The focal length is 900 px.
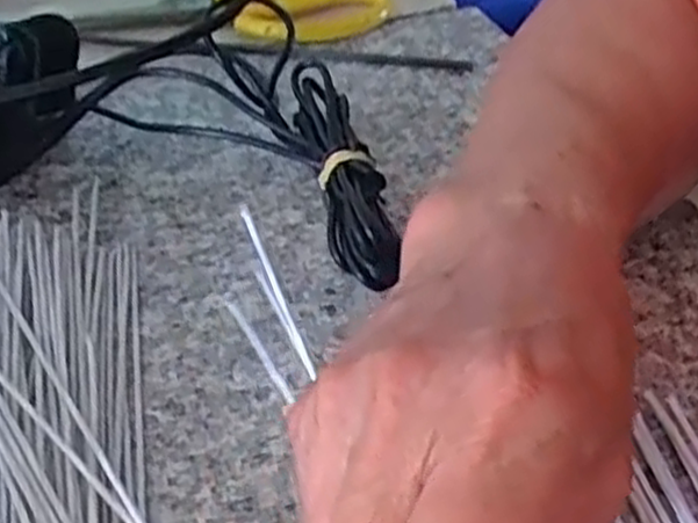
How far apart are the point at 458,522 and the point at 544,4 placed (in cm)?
26.3

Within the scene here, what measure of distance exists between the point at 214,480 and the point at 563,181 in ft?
0.452

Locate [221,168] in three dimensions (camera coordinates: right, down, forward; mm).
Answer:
(-56, -40, 398)

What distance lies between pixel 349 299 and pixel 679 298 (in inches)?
4.93

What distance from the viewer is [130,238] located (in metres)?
0.363

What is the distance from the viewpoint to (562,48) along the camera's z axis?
0.331 metres

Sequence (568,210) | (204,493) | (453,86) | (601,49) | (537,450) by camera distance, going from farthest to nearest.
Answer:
(453,86) > (601,49) > (204,493) > (568,210) > (537,450)

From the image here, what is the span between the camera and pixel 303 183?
1.284ft

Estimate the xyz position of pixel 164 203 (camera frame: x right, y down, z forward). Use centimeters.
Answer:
(-7.7, -2.4, 38.2)

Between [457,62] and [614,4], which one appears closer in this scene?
[614,4]

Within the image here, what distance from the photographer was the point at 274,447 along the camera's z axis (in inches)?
11.21

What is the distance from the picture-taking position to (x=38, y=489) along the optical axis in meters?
0.252

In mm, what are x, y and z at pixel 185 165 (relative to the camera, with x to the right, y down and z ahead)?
(-73, -43, 406)

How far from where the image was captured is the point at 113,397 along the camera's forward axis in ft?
0.975

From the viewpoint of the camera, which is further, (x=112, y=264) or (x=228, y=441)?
(x=112, y=264)

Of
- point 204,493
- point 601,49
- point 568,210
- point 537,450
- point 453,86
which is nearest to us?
point 537,450

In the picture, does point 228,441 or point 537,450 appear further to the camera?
point 228,441

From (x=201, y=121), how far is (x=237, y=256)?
112mm

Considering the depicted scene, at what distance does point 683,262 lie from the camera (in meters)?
0.353

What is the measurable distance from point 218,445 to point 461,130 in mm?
206

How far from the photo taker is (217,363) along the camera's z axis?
314 mm

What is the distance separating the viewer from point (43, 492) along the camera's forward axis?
0.252m

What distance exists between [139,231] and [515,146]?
16.3cm
